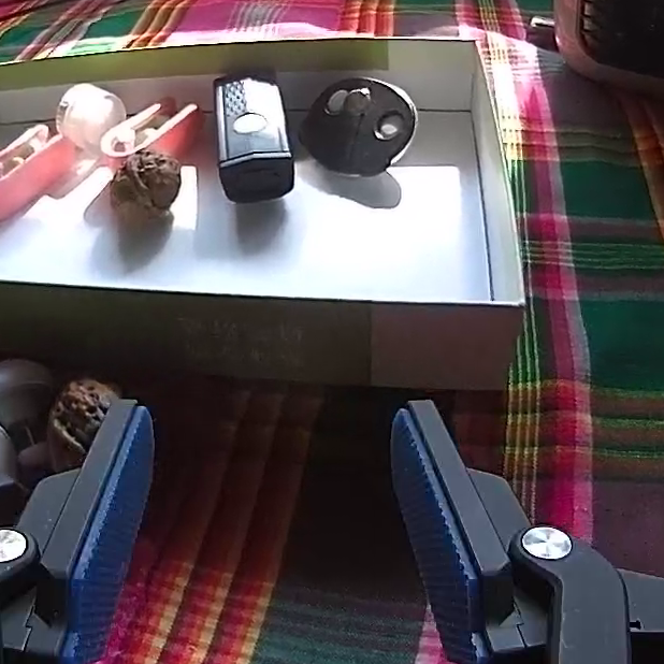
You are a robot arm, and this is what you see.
The black remote seen at column 256, row 163: how wide? I need it in mm. Maybe 26 mm.
How much jaw opening does the walnut seen at column 148, row 183 require? I need it in mm. Looks like 25 mm.
What's the z-distance of the shallow box seen at column 387, row 279 from the camera? I need it in mm. Around 209 mm.
What distance is the walnut seen at column 148, row 183 from the camera at? I need it in mm. The camera is 231 mm from the walnut seen at column 148, row 183.
